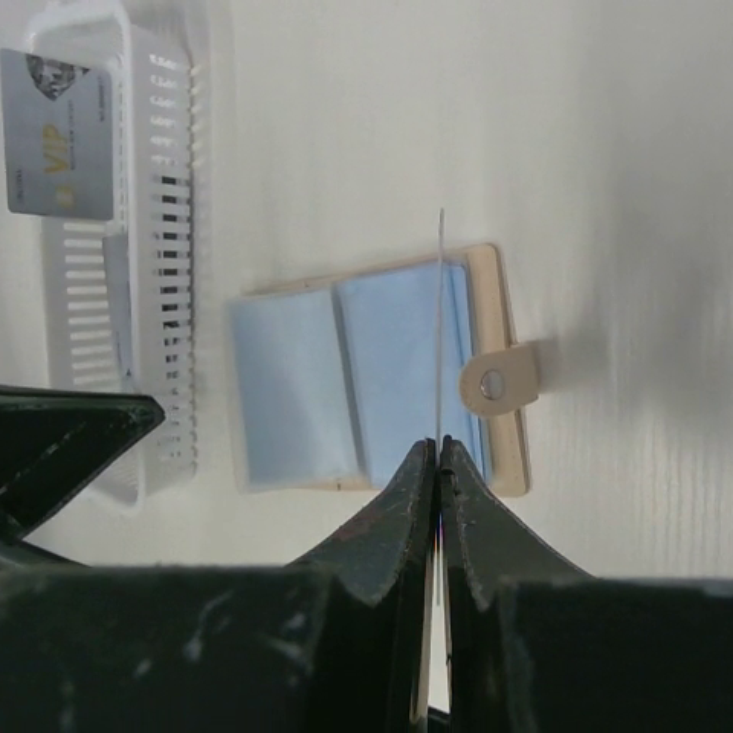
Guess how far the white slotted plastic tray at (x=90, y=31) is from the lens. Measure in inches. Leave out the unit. 12.8
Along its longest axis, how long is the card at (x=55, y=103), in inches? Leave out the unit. 3.5
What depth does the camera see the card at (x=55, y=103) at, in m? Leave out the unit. 0.330
